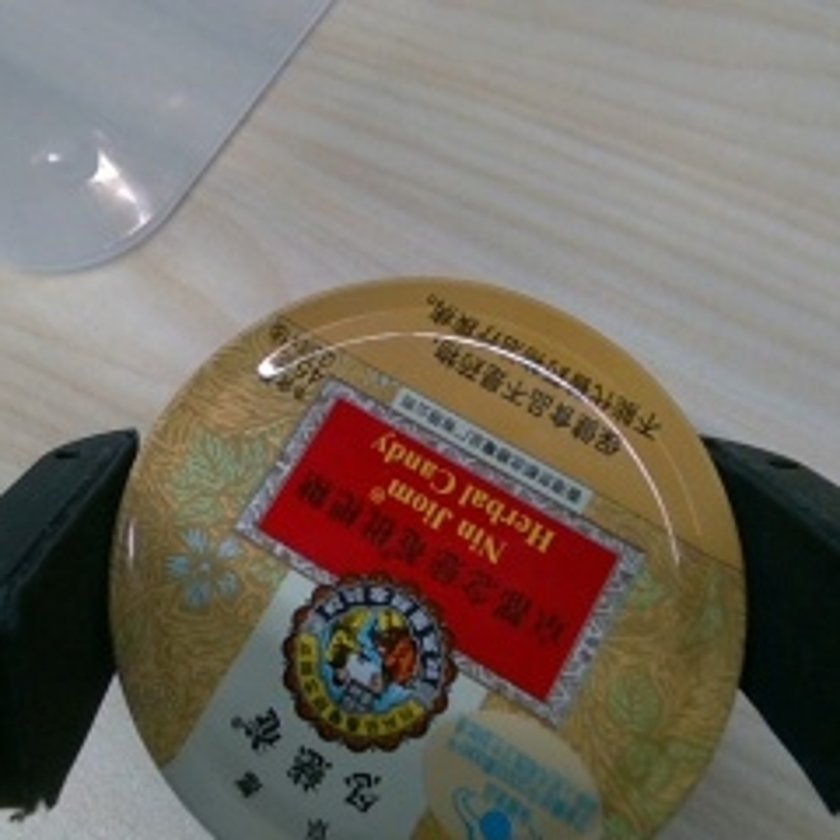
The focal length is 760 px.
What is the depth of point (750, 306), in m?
0.15
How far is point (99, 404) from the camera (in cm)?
15.0
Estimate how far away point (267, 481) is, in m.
0.08
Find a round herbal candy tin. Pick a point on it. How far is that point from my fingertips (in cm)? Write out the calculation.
Where the fingertips would meet: pixel (394, 478), depth ≈ 11.2 cm
Round herbal candy tin: pixel (425, 596), depth ≈ 7.8 cm
Forward = object depth - fingertip depth = 7.8 - 11.2 = -3.4 cm
Right of the fingertips ≈ 0.0 cm
Down from the fingertips ≈ 1.0 cm
Distance = √(forward² + right² + down²) = √((-3.4)² + 0.0² + 1.0²) = 3.5 cm
